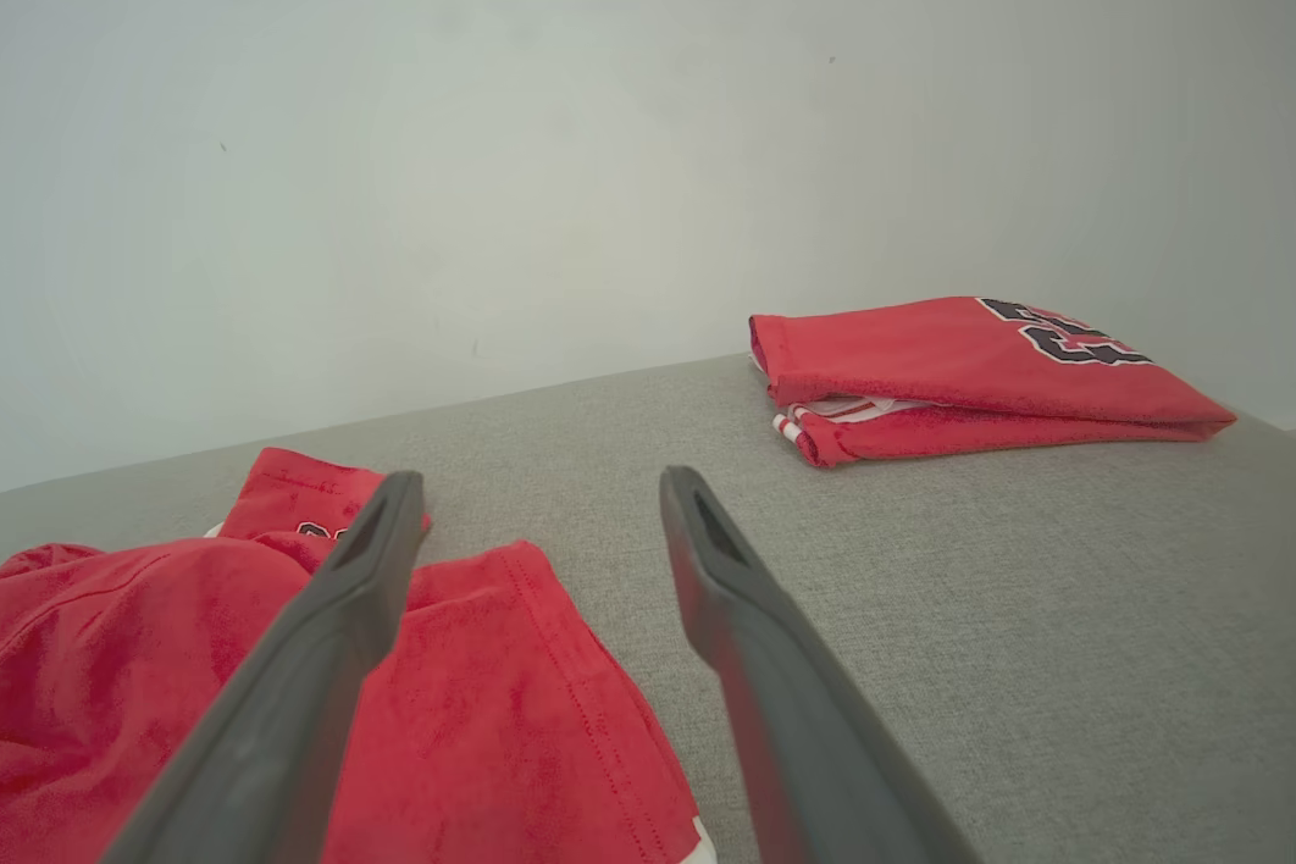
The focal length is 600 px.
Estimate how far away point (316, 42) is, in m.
0.540
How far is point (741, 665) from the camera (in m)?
0.075
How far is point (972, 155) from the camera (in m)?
0.573
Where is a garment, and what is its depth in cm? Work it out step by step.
Location: (956, 374)
Endpoints: (768, 390), (1153, 363)
Size in the image = √((1153 − 768)² + (390 − 363)²) = 386 px
Actual size ≈ 20.7 cm
Distance from the camera = focal length × actual size ÷ size in the image = 600 × 20.7 ÷ 386 = 32.2 cm
